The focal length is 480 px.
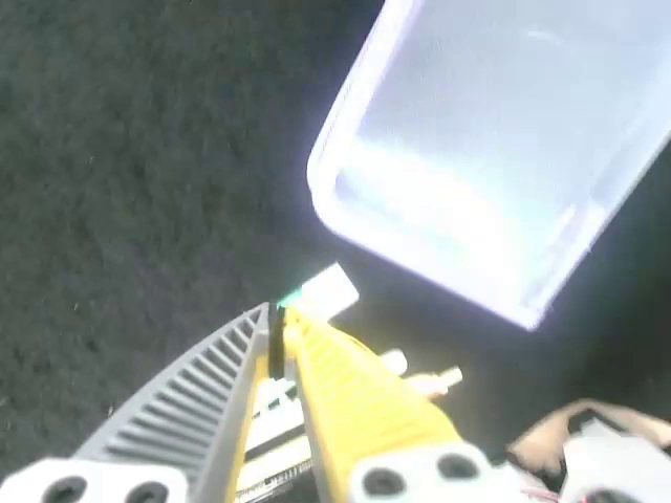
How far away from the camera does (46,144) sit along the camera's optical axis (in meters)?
0.224

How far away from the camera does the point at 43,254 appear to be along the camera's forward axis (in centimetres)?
23.5

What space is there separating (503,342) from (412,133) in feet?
0.393

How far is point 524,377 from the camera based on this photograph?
25.7 centimetres

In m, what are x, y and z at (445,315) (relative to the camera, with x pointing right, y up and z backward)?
(0.063, -0.036, -0.248)

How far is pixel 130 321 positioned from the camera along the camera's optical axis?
0.243 meters

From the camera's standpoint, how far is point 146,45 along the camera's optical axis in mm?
216

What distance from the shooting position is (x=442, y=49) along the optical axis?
21.9 cm

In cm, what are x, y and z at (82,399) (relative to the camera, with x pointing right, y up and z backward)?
(-12.6, -8.1, -25.1)

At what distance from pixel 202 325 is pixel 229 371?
147 mm

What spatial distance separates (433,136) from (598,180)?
8.5 centimetres

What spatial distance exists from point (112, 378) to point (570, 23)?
28.3 cm

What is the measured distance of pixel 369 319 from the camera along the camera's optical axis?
246 millimetres

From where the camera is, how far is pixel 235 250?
0.777 ft

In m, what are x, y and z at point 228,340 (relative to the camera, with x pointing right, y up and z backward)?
(-0.022, -0.022, -0.111)

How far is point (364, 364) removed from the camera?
0.104 metres

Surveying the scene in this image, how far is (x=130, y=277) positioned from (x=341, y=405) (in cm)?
17.7
